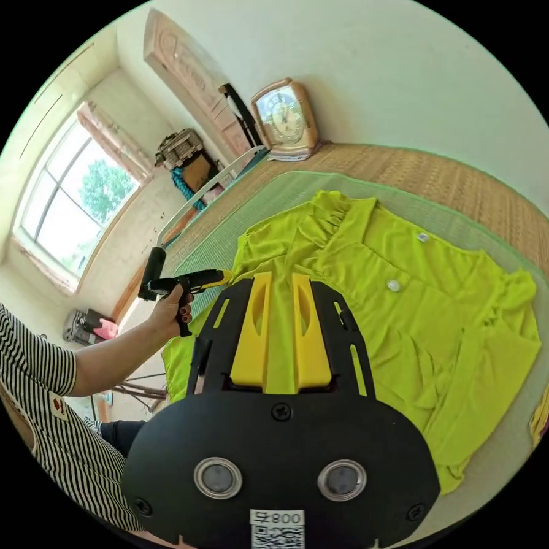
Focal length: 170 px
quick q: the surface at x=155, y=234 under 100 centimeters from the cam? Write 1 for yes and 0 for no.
0
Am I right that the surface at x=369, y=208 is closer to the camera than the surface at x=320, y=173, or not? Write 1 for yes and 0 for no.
1
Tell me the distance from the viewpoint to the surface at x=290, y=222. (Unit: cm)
Its depth is about 43.0 centimeters.
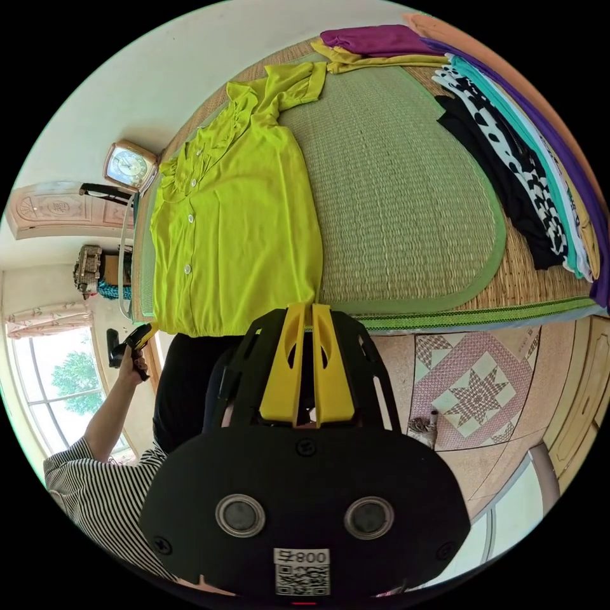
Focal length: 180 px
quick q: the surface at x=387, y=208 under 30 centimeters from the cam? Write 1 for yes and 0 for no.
1
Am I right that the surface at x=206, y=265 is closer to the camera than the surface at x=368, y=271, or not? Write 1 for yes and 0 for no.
0
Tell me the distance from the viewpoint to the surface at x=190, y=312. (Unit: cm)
Its depth is about 34.2 centimeters.
